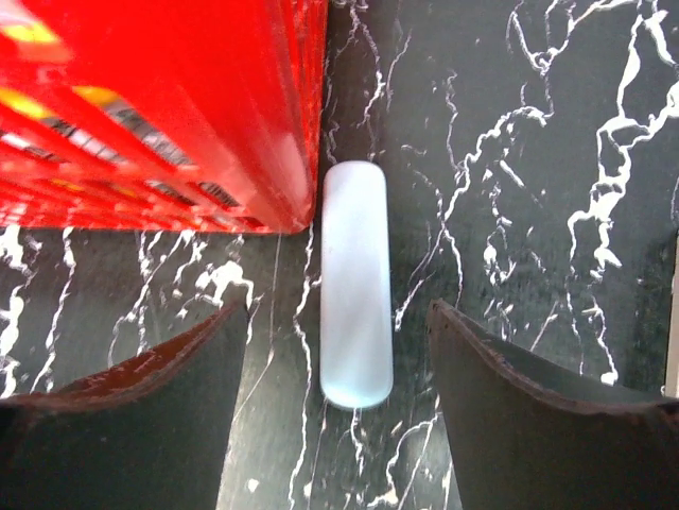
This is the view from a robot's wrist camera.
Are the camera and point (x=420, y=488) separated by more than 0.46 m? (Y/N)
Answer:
N
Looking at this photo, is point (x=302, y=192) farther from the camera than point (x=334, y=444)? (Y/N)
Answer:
N
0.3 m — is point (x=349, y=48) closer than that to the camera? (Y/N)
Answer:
Y
